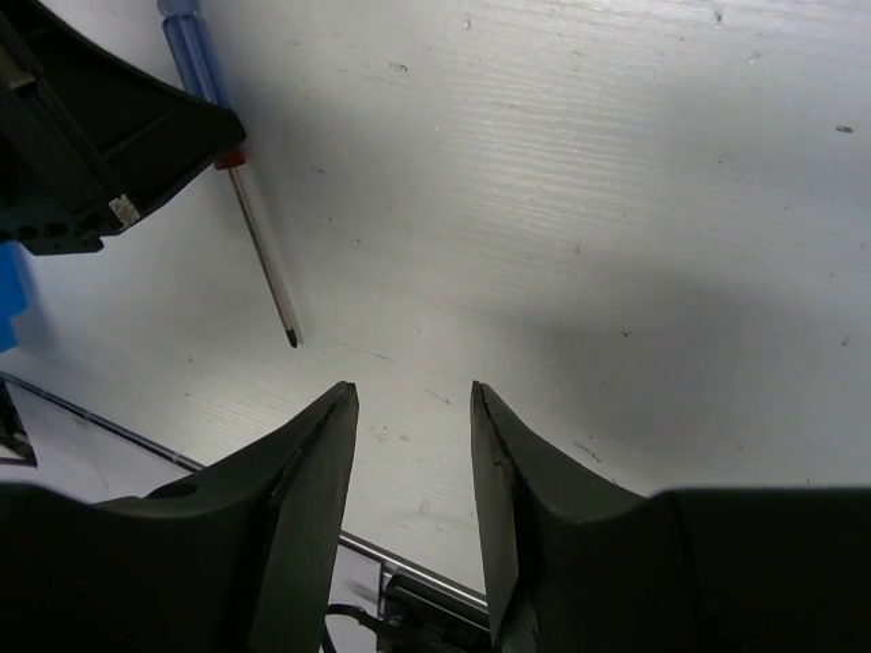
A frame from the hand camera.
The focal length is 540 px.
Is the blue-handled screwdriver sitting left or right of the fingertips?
Left.
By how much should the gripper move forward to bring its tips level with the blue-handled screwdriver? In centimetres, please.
Around 15.8 cm.
